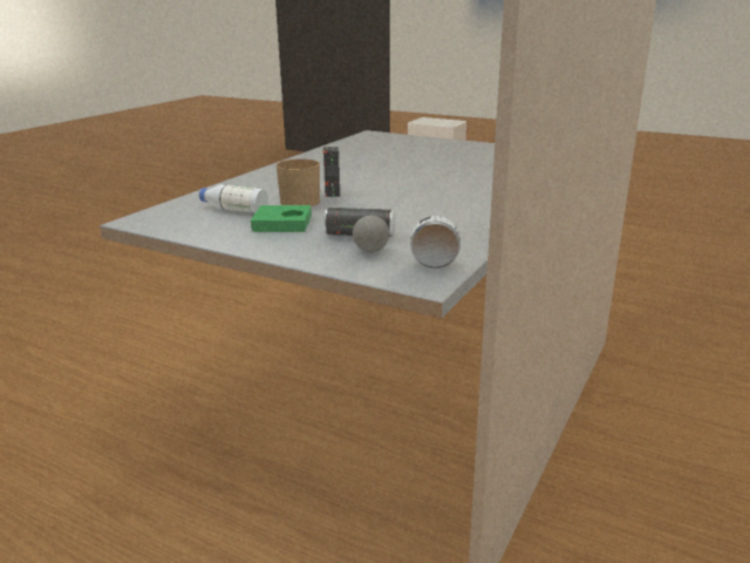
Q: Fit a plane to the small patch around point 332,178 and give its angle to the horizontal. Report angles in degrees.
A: 90°
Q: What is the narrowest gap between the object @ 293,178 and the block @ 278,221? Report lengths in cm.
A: 5.4 cm
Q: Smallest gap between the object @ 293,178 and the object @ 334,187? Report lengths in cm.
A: 1.6 cm
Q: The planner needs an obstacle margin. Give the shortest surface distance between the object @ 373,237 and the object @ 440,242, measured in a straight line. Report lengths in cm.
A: 5.3 cm
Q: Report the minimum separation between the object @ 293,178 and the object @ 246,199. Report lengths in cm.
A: 3.6 cm
